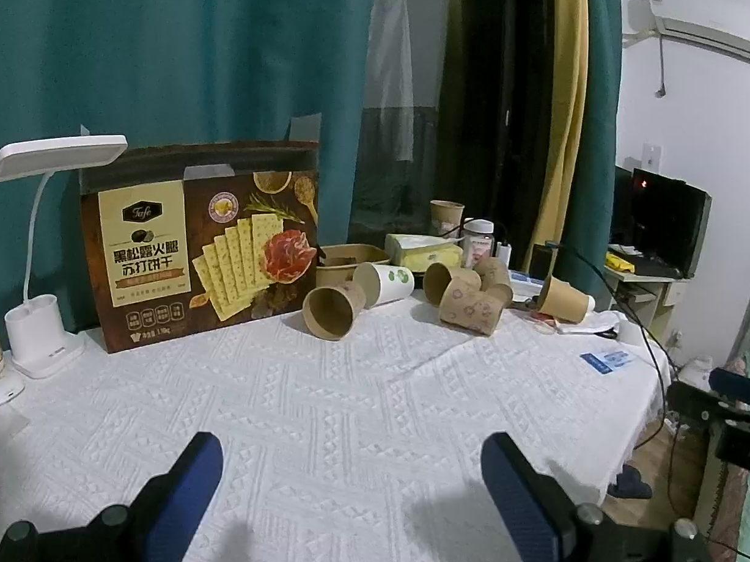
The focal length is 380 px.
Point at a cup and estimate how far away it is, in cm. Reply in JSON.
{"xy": [332, 308], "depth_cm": 52.1}
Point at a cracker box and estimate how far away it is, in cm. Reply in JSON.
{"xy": [196, 236], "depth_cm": 44.1}
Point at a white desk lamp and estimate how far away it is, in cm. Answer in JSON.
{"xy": [43, 346], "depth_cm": 38.1}
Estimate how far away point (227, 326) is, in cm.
52.1
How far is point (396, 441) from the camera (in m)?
0.340
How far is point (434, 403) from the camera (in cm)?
39.3
